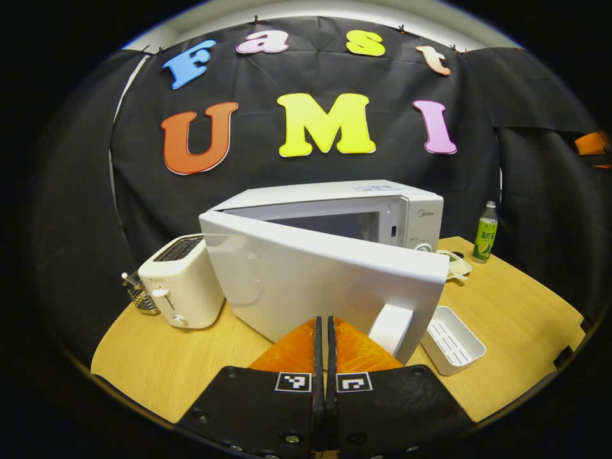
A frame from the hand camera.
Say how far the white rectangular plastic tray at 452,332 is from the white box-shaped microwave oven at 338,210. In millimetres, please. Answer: 308 mm
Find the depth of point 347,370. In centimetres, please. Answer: 7.1 cm
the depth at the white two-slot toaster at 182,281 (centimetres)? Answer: 28.1 cm
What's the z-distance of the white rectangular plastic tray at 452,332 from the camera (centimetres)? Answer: 23.4 cm
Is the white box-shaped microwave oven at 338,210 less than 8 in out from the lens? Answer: Nope
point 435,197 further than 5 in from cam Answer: Yep
